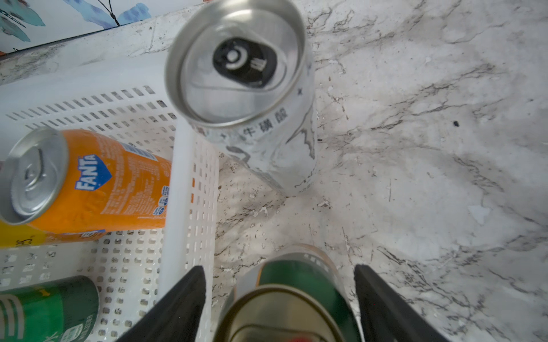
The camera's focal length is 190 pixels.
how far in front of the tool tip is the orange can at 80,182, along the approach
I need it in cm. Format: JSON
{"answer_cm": 3.2}

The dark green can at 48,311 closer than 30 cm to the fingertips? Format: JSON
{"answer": true}

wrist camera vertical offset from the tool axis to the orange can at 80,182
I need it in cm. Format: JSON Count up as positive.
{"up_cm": 3.3}

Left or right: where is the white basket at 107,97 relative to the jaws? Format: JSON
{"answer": "left"}

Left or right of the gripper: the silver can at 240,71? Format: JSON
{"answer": "left"}

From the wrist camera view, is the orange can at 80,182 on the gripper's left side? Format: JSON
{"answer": true}

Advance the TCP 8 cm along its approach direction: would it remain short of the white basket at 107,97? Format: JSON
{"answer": true}

